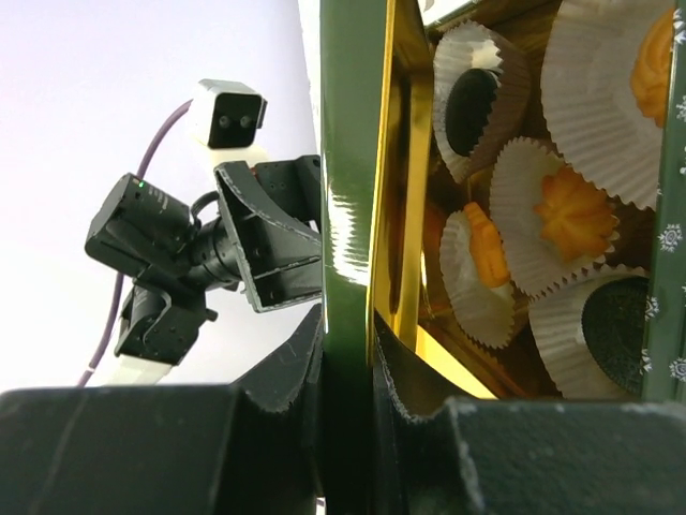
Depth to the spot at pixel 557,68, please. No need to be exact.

~16 centimeters

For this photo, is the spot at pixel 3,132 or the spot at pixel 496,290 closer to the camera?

The spot at pixel 496,290

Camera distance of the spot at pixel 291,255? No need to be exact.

~27 centimeters

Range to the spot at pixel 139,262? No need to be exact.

~34 centimeters

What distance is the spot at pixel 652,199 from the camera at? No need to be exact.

~14 centimeters

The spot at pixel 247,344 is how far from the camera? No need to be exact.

~88 centimeters

